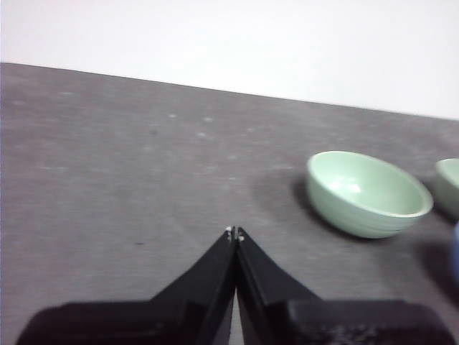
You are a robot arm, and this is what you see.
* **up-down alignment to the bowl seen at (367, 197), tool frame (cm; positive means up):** -10.8
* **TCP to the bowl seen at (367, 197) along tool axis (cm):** 27.6
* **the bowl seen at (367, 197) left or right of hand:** right
